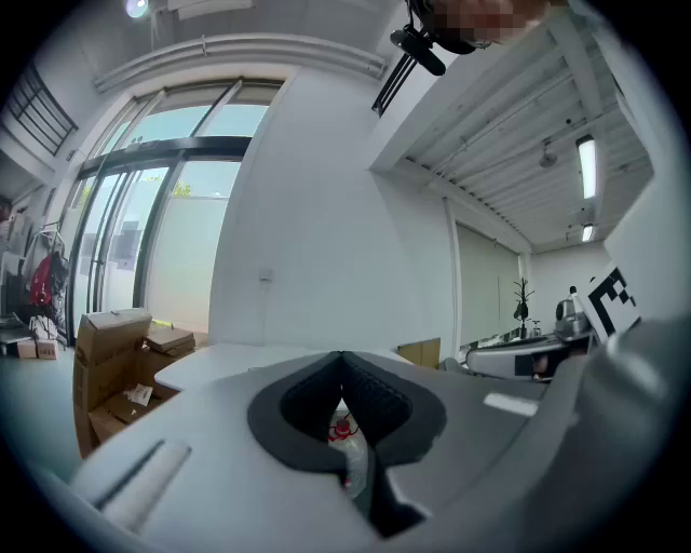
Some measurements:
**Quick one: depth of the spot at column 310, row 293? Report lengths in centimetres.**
Depth: 116.2 centimetres.

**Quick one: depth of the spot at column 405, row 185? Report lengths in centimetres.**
Depth: 170.9 centimetres.

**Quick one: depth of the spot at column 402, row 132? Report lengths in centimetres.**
Depth: 105.9 centimetres.

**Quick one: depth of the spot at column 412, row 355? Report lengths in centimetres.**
Depth: 132.7 centimetres.

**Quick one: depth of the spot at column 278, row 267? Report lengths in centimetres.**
Depth: 111.7 centimetres.

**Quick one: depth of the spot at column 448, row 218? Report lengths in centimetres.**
Depth: 191.3 centimetres.

